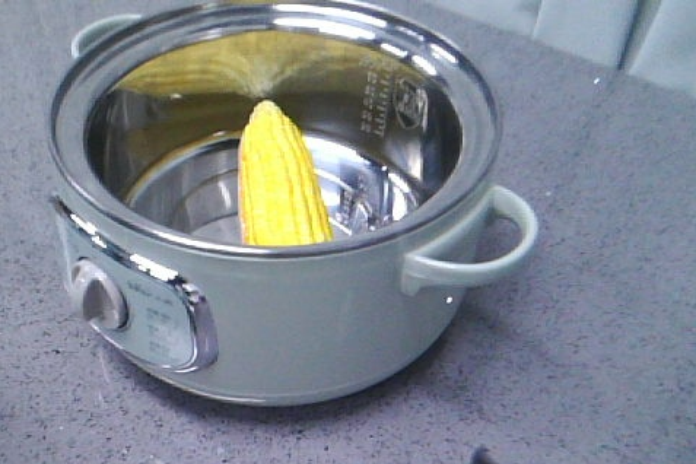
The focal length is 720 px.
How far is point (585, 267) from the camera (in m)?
0.493
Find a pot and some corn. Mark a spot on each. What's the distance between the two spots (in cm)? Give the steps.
Pot: at (235, 321), depth ≈ 33.6 cm
Corn: at (285, 212), depth ≈ 38.4 cm
Difference across the image ≈ 6.5 cm
Depth difference = 38.4 − 33.6 = 4.8 cm
Distance = √(difference across the image² + depth difference²) = √(6.5² + 4.8²) = 8.1 cm
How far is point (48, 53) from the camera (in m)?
0.681
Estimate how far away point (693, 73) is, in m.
0.616
